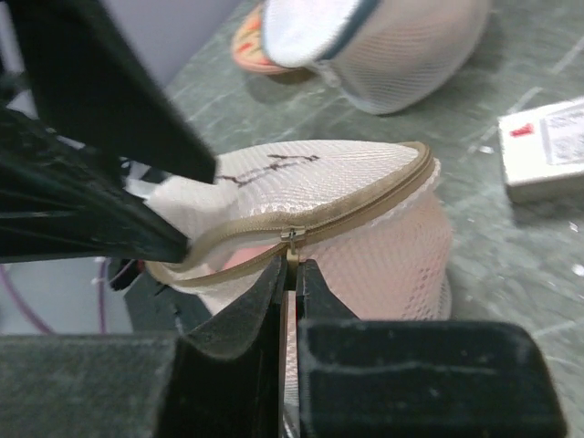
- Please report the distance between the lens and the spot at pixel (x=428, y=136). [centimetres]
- 33.7 centimetres
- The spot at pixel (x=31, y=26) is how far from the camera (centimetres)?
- 13.0 centimetres
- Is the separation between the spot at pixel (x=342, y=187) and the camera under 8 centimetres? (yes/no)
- no
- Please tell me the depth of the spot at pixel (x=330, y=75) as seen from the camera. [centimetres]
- 30.5 centimetres
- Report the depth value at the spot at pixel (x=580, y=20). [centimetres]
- 30.0 centimetres
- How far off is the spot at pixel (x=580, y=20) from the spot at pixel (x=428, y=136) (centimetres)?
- 14.6 centimetres
